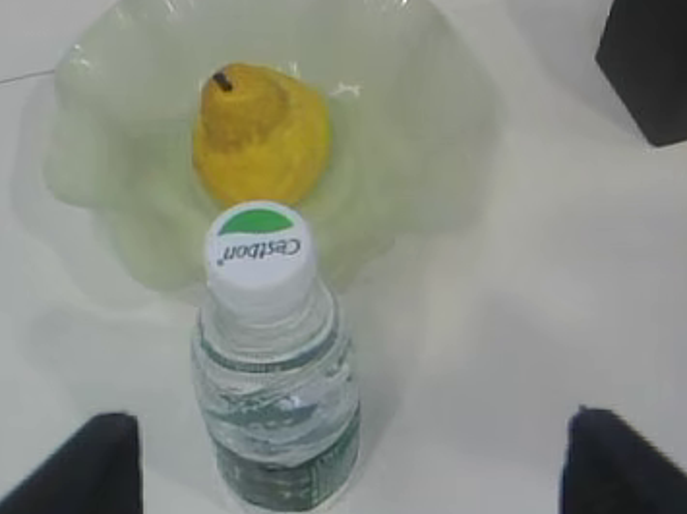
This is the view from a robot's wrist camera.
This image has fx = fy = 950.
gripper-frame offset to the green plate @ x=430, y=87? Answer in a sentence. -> In the tool frame, the offset from the fingertips to the green plate @ x=430, y=87 is 1.8 inches right, 1.4 inches down and 15.1 inches forward.
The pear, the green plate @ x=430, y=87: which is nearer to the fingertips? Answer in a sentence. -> From the fingertips, the nearer of the pear and the green plate is the pear.
